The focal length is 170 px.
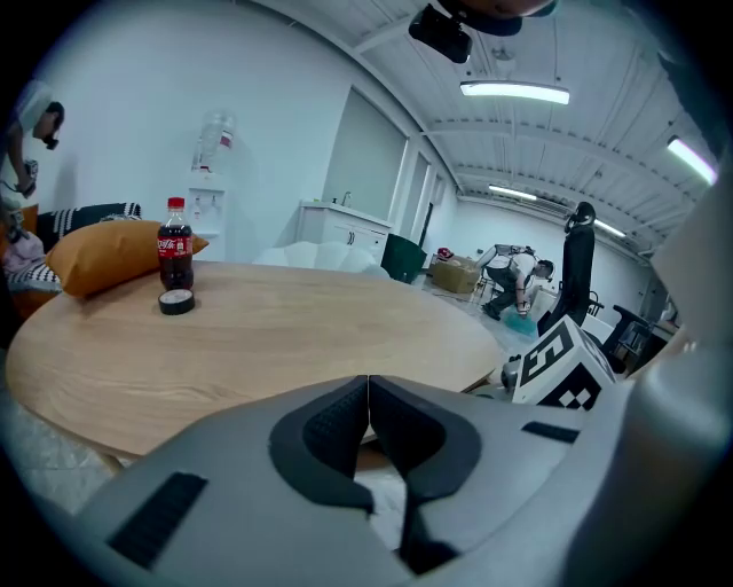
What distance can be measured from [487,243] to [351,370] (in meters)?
5.312

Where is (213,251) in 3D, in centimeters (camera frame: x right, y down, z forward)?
(-104.9, -28.1, 95.1)

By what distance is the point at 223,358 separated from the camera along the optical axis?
14.6 cm

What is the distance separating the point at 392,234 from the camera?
2.257m

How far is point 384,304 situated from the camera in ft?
1.291

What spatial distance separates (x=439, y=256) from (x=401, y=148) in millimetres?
2303

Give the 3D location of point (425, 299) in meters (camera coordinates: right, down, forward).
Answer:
(0.178, 0.022, 0.502)

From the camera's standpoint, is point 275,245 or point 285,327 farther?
point 275,245

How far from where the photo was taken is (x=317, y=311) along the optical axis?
294 mm

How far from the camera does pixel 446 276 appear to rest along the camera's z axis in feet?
9.744

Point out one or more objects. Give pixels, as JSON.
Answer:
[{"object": "person", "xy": [511, 281]}]

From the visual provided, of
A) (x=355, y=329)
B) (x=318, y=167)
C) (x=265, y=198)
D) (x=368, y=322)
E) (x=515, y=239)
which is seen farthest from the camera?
(x=515, y=239)

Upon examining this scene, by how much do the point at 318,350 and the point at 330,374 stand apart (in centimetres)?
4.1

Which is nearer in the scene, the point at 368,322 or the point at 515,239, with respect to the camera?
the point at 368,322

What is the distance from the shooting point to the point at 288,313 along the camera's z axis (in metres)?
0.263

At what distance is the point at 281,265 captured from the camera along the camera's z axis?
104.7cm

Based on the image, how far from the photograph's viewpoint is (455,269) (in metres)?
2.842

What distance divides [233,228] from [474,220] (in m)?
5.370
